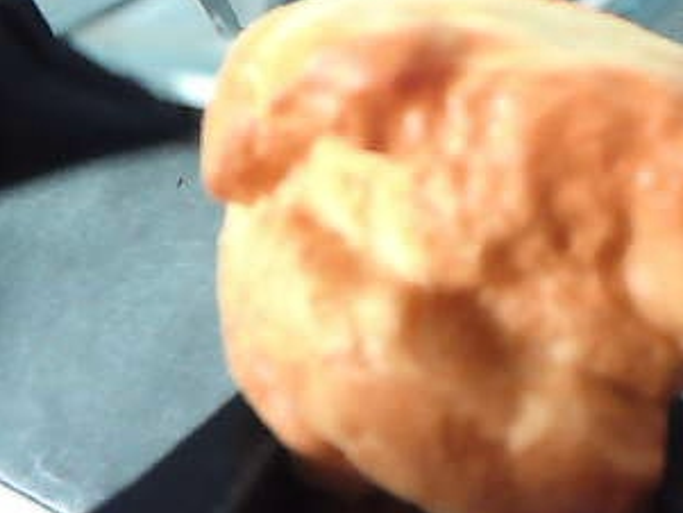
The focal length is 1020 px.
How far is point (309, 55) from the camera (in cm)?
8.3
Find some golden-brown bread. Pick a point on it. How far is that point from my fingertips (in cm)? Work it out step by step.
Where the fingertips would meet: pixel (457, 360), depth ~ 12.3 cm
Golden-brown bread: pixel (513, 214), depth ~ 7.8 cm
Forward = object depth - fingertip depth = 7.8 - 12.3 = -4.5 cm
Right of the fingertips ~ 0.4 cm
Down from the fingertips ~ -2.2 cm
Straight-line distance = sqrt(forward**2 + right**2 + down**2) = sqrt((-4.5)**2 + 0.4**2 + (-2.2)**2) = 5.0 cm
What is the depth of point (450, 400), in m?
0.08
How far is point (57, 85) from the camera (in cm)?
39.3
